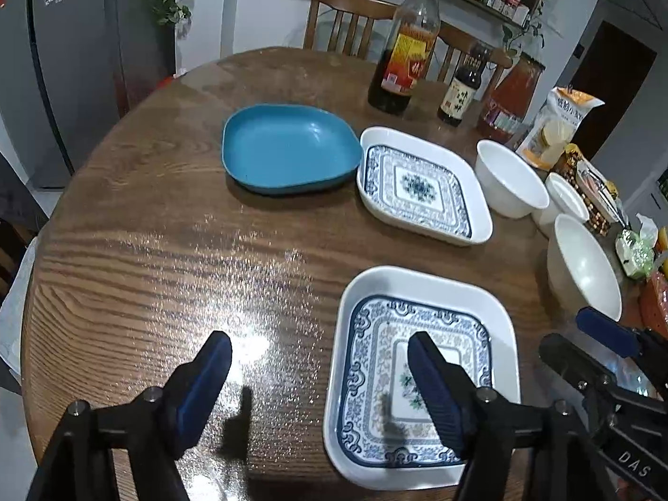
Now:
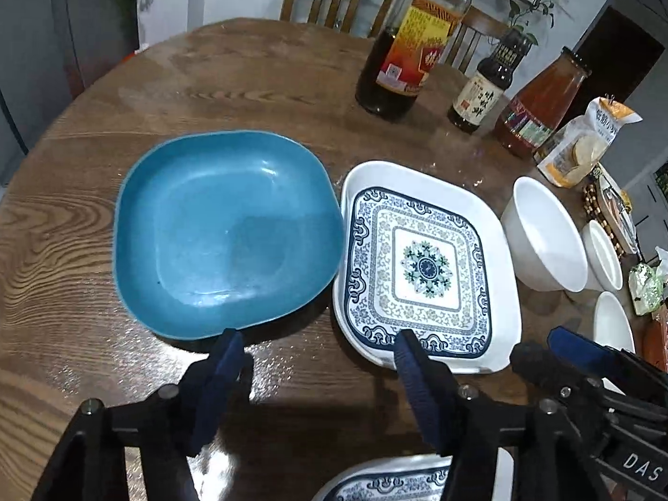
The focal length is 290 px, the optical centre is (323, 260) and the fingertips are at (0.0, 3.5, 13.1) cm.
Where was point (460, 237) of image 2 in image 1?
[442, 177]
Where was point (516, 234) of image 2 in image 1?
[482, 172]
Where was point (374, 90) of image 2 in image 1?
[380, 93]
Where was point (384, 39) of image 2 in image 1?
[385, 57]
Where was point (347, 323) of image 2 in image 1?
[366, 199]
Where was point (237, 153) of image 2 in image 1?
[292, 117]
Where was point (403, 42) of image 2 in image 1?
[396, 59]
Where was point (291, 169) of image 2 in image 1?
[327, 127]
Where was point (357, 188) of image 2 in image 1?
[369, 143]
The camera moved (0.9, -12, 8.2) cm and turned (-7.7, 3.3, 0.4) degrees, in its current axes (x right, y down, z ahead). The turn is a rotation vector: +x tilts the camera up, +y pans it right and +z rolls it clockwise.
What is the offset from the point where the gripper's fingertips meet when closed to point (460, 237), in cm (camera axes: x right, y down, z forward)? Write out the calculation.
Same point in image 1: (442, 177)
Lens distortion: too large to triangulate
Estimated depth ≈ 21.8 cm
Right of the camera ≈ 11.1 cm
Down from the camera ≈ -1.9 cm
From the fingertips = (right, down, depth) - fingertips = (11.1, -1.9, 21.8) - (0.0, 3.5, 13.1) = (11.1, -5.4, 8.7) cm
Between the fingers? no
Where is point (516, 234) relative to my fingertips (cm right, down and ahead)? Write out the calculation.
Same point in image 1: (482, 172)
Lens distortion: too large to triangulate
Estimated depth ≈ 19.5 cm
Right of the camera ≈ 15.5 cm
Down from the camera ≈ -2.1 cm
From the fingertips = (right, down, depth) - fingertips = (15.5, -2.1, 19.5) - (0.0, 3.5, 13.1) = (15.5, -5.6, 6.4) cm
Between the fingers? no
